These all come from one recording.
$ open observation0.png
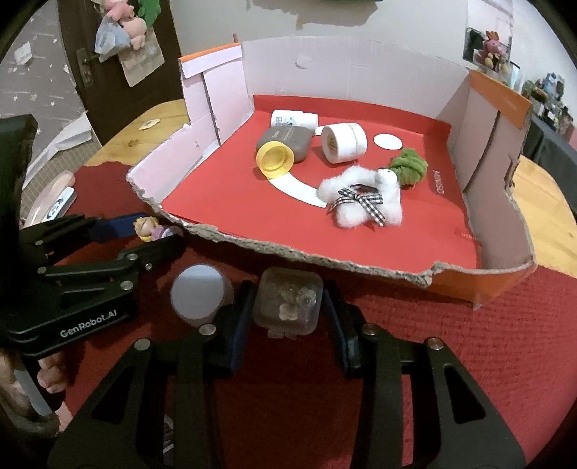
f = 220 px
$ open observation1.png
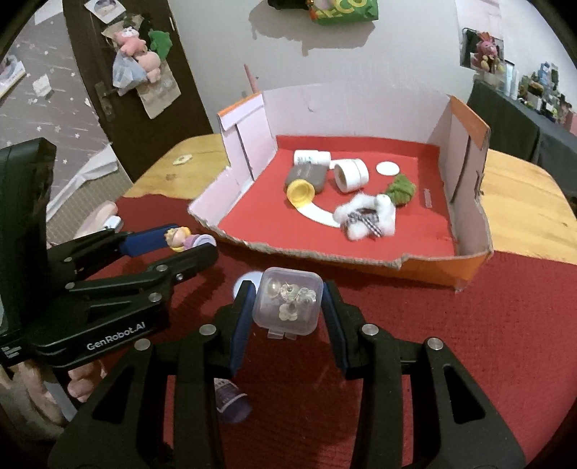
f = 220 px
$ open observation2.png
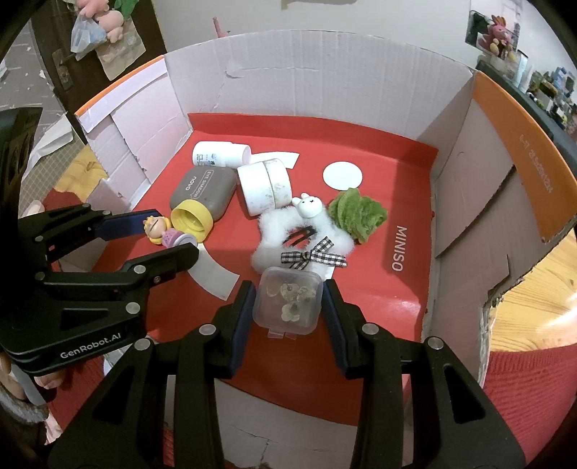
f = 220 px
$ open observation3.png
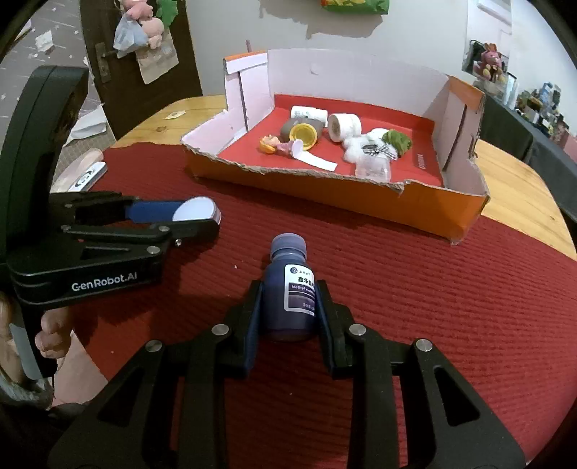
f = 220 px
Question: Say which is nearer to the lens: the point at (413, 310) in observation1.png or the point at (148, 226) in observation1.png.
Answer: point at (413, 310) in observation1.png

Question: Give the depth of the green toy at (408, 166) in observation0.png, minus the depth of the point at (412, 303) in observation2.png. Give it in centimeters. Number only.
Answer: 3.8

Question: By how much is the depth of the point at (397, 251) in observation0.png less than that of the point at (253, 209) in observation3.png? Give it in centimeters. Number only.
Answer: 6.4

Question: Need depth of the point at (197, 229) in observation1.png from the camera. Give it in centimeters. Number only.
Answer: 27.1

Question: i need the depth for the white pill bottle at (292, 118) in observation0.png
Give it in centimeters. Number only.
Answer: 21.2

